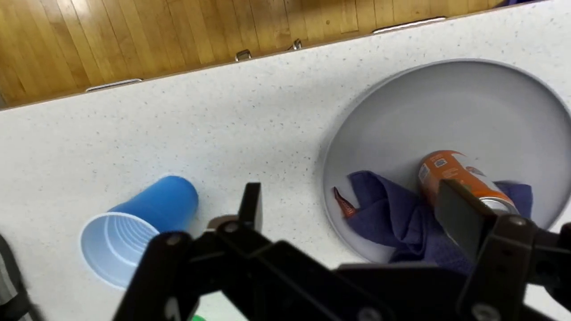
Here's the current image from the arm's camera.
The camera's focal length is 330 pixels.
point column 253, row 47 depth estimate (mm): 1172
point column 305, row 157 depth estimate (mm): 380
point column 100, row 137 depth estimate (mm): 399
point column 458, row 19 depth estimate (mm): 308
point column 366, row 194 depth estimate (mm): 382
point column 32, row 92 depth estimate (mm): 1331
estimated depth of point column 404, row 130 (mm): 352
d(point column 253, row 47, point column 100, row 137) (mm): 864
